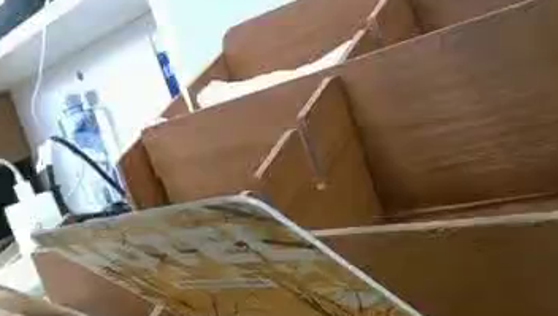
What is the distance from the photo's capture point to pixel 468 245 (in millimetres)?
124

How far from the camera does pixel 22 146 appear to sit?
1.240 metres

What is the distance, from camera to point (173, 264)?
0.333ft

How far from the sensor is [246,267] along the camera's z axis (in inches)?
3.71

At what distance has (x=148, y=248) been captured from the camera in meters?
0.098

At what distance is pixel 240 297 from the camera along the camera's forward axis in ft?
0.354

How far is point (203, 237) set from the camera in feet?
0.287

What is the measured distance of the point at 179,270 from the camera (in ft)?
0.340
